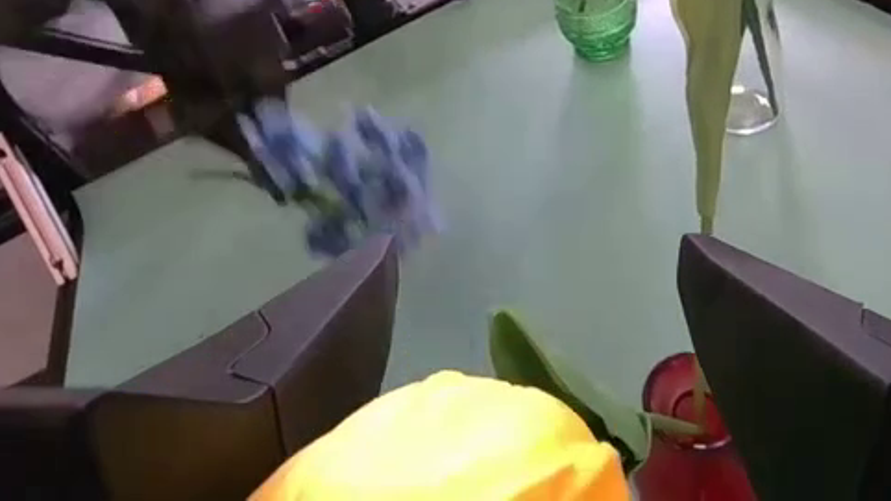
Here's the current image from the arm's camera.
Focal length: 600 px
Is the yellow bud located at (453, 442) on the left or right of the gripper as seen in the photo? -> left
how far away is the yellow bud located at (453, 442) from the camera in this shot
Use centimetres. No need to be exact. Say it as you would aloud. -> six centimetres
